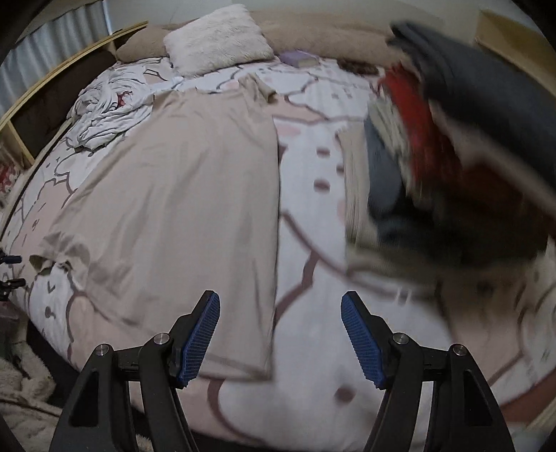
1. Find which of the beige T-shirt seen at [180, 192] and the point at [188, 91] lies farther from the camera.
the point at [188, 91]
